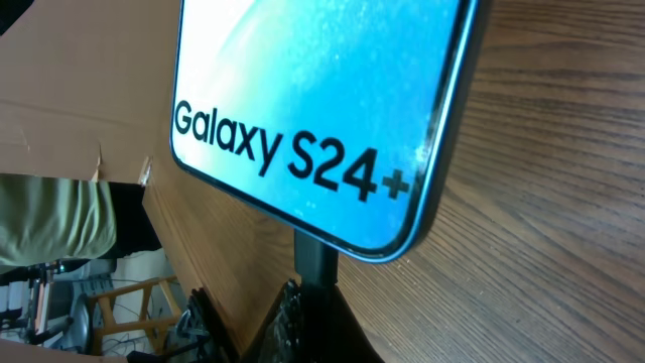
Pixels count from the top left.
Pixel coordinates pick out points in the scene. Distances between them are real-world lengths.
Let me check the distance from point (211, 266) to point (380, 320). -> Somewhere around 335 mm.
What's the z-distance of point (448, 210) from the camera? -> The depth is 271 mm.
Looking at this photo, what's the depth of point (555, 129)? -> Somewhere near 223 mm.
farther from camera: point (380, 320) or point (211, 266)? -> Looks like point (211, 266).
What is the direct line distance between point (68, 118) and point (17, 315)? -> The distance is about 1851 mm.
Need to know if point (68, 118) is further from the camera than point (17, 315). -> No.
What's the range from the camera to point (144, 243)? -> Its depth is about 969 mm.
